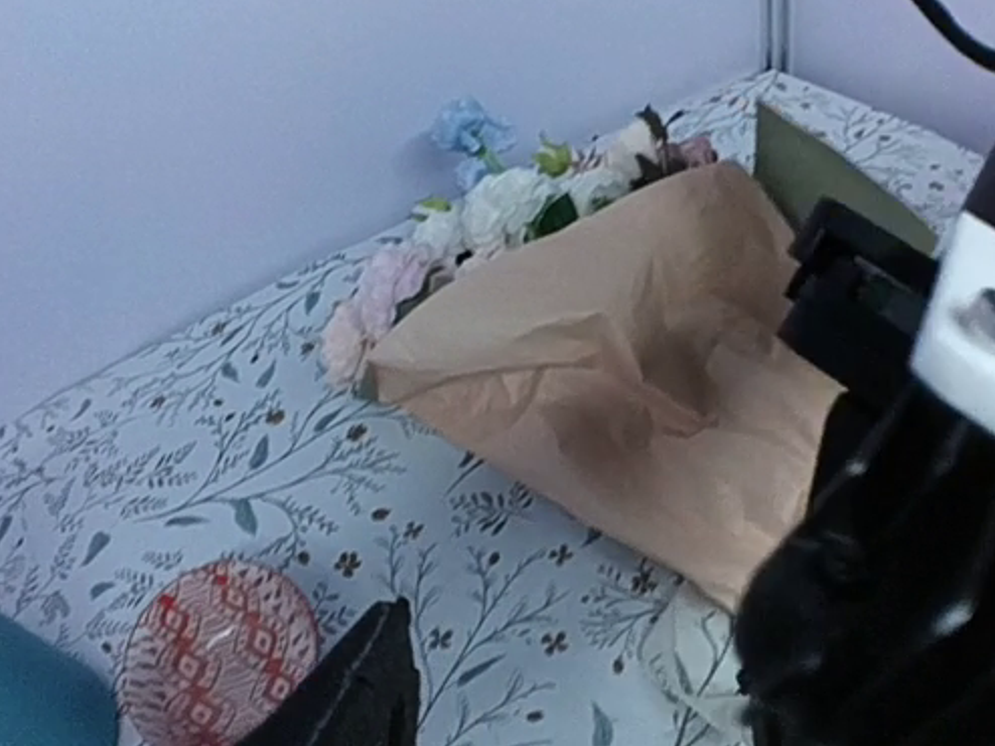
| side shift to align with the peach-tan paper located at [609, 359] | Right 14 mm |
| pre-approach TCP alignment for the small red patterned dish located at [222, 646] | Left 203 mm / down 229 mm |
| measured depth of the peach-tan paper located at [609, 359] | 377 mm |
